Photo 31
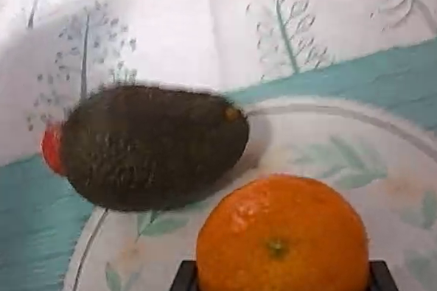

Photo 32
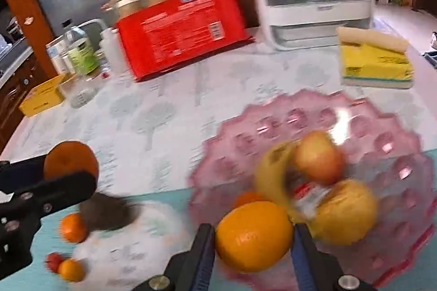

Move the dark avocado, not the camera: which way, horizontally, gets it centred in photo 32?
right
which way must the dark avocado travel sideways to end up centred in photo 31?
right
